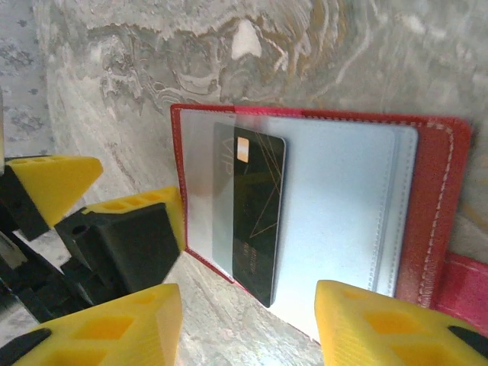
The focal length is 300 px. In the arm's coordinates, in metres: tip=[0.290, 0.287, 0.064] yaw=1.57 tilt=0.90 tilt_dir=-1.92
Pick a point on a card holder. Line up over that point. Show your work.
Card holder: at (438, 206)
Spot straight below the gripper: (330, 256)
Offset right in the picture ≈ 0.036 m
Offset up in the picture ≈ 0.027 m
Picture right, in the arm's axes = (cos(yaw), sin(yaw)) = (cos(1.57), sin(1.57)) = (0.001, 1.000)
Picture up, in the arm's axes = (-sin(yaw), cos(yaw)) = (-1.000, 0.001)
Move = offset right · picture right + offset up · picture up = 0.036 · (0.001, 1.000) + 0.027 · (-1.000, 0.001) = (-0.027, 0.036) m
Target = tip + move = (0.290, 0.287) + (-0.027, 0.036) = (0.263, 0.323) m
Length of the move = √((-0.027)² + 0.036²) = 0.045 m
Lined up before the move (within 0.02 m)? 0.045 ≥ 0.02, so no
